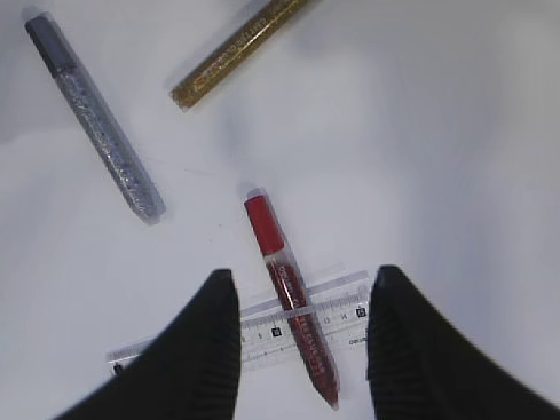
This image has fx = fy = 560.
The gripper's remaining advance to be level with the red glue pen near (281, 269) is 6.6 inches.
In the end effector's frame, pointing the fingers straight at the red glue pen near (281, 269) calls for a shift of 0.3 inches left and 4.4 inches down.
